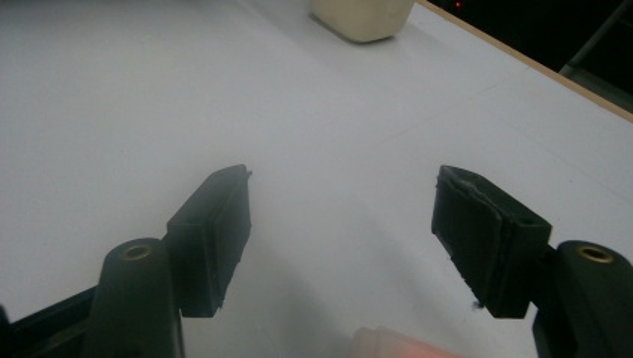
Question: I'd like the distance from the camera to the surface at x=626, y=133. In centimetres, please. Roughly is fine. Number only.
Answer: 30

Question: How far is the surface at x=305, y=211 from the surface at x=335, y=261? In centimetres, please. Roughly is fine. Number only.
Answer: 3

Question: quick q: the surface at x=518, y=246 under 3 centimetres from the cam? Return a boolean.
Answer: false

